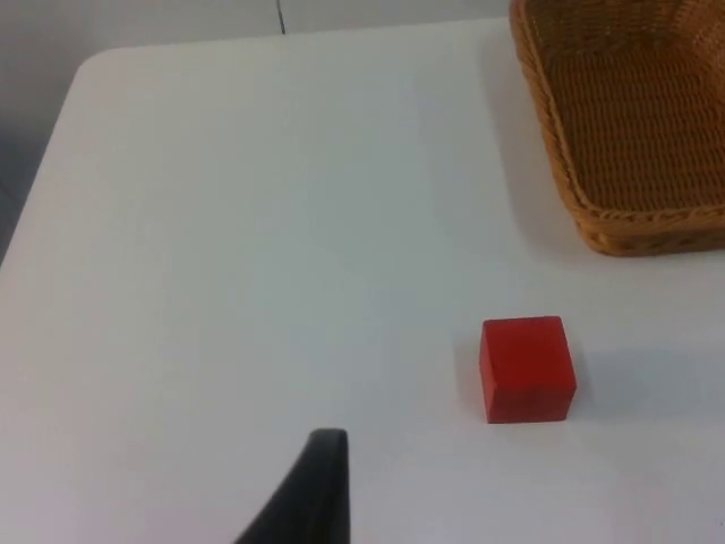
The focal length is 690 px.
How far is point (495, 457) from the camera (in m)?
0.431
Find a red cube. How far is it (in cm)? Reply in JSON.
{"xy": [528, 370], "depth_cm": 41.0}
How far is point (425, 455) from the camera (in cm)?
43.5
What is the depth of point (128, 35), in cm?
73.1
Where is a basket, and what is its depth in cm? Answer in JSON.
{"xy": [599, 220], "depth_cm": 45.9}
